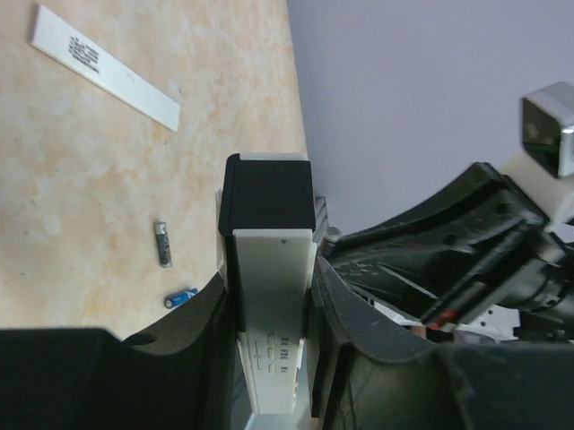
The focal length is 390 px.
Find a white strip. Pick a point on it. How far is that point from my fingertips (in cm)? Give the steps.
Where the fingertips would meet: at (277, 265), depth ≈ 14.9 cm
White strip: at (57, 39), depth ≈ 25.8 cm
Forward = object depth - fingertip depth = 25.8 - 14.9 = 10.9 cm
Right of the fingertips ≈ -14.8 cm
Down from the fingertips ≈ -13.7 cm
Distance = sqrt(forward^2 + right^2 + down^2) = sqrt(10.9^2 + (-14.8)^2 + (-13.7)^2) = 22.9 cm
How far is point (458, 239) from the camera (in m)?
0.23
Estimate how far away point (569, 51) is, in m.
0.61
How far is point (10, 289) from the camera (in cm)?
23.1
